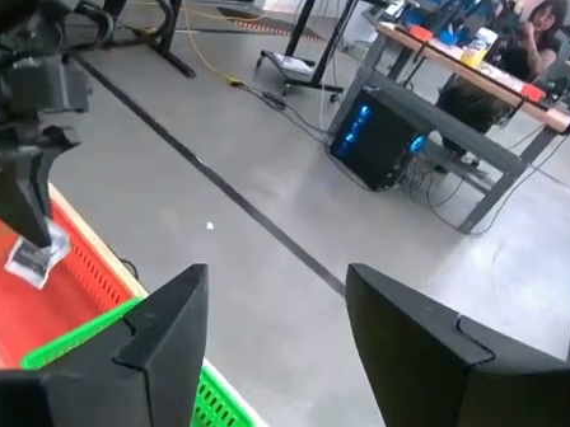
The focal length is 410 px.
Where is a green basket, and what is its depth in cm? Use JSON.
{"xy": [220, 417], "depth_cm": 33.7}
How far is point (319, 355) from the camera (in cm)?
154.7
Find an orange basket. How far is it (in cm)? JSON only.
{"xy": [26, 315], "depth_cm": 37.9}
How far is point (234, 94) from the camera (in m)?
3.082
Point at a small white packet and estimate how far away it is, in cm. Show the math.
Position in the image: (31, 263)
Opposite edges: (18, 238), (55, 264)
Size in the image = √((55 − 18)² + (264 − 238)²) = 45 px
Physical size ≈ 3.7 cm
Distance = focal length × physical size ÷ size in the image = 410 × 3.7 ÷ 45 = 33.7 cm
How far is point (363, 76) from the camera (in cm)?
284.1
